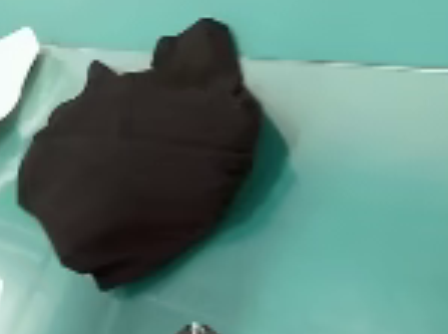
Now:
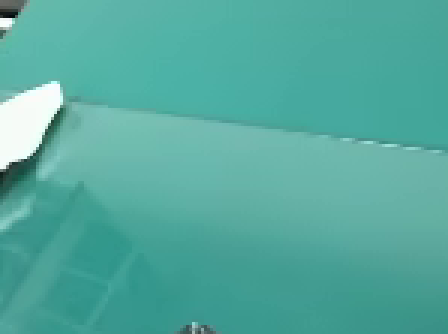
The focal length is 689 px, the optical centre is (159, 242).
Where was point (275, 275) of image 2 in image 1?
[272, 232]
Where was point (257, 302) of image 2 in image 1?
[253, 265]
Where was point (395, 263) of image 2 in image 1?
[407, 209]
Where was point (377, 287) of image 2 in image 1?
[387, 239]
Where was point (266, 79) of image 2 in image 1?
out of view
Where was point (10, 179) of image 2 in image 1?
out of view
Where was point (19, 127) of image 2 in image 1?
out of view
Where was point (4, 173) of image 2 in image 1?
out of view
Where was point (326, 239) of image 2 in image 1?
[328, 185]
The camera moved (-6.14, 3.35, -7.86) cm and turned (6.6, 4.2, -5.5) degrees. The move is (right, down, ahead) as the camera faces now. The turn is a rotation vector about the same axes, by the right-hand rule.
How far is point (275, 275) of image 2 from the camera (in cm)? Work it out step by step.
Same point in image 1: (272, 232)
Lens distortion: small
With the camera's turn undone = (272, 232) rotated by (-6.6, -4.2, 5.5) degrees = (218, 320)
Shift in x = 218 - 275 = -57 px
Pixels from centre = 218 - 159 = 59 px
Depth = (focal length * move right - pixels from centre * move ahead) / shift = (689 * (-6.14) - 59 * (-7.86)) / (-57) = (-4230.46 - (-463.74)) / (-57) = -3766.72 / (-57) = 66.1 cm
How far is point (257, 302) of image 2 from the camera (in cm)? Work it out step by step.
Same point in image 1: (253, 265)
Lens distortion: small
With the camera's turn undone = (253, 265) rotated by (-6.6, -4.2, 5.5) degrees = (196, 351)
Shift in x = 196 - 257 = -61 px
Pixels from centre = 196 - 159 = 37 px
Depth = (focal length * move right - pixels from centre * move ahead) / shift = (689 * (-6.14) - 37 * (-7.86)) / (-61) = (-4230.46 - (-290.82)) / (-61) = -3939.64 / (-61) = 64.6 cm
